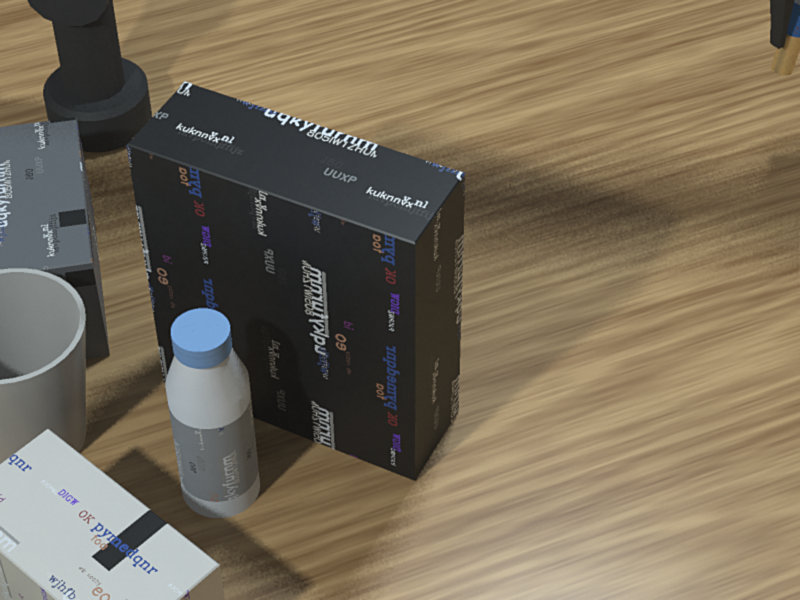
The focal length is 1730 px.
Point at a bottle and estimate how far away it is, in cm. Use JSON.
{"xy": [211, 416], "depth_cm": 89.2}
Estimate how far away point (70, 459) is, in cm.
88.3
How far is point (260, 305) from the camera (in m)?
0.93
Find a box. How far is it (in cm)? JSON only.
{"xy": [52, 214], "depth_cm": 100.8}
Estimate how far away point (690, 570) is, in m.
0.93
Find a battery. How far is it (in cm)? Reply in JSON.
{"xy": [790, 47], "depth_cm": 109.3}
